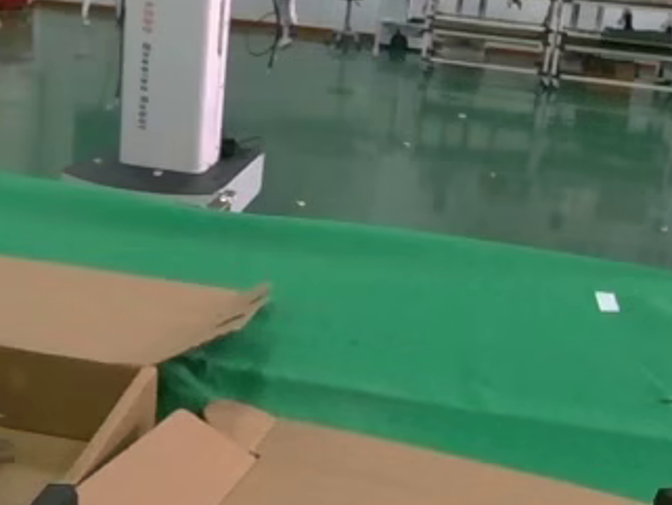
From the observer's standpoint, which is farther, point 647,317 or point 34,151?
point 34,151

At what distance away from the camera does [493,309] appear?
0.685 m

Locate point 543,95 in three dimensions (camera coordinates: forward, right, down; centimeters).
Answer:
(555.8, 140.7, -107.2)

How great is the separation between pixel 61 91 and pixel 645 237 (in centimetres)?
318.7

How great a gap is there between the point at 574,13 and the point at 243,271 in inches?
223.61

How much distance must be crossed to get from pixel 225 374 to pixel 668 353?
1.099 feet

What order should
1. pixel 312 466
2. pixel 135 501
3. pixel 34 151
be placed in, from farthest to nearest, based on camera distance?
1. pixel 34 151
2. pixel 312 466
3. pixel 135 501

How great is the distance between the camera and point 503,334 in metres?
0.646

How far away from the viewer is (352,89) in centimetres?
519.8

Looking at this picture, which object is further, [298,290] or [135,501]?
[298,290]

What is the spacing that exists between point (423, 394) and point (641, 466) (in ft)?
0.447

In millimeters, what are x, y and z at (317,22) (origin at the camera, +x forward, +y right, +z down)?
(6507, -154, -1867)

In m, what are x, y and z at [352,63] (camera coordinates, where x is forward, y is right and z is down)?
(5.882, 0.120, -1.373)

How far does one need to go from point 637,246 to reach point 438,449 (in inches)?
114.22

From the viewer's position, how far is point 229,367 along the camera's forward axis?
21.75 inches

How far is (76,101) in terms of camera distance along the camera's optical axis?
173.80 inches

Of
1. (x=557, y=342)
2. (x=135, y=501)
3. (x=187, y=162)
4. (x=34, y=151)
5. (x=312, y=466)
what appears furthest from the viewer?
(x=34, y=151)

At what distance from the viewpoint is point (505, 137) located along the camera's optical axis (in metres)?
4.477

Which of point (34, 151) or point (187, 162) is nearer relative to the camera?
point (187, 162)

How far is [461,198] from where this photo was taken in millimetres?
3531

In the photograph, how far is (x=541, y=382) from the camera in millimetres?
583

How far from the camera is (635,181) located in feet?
12.913

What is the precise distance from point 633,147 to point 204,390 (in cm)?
439.1
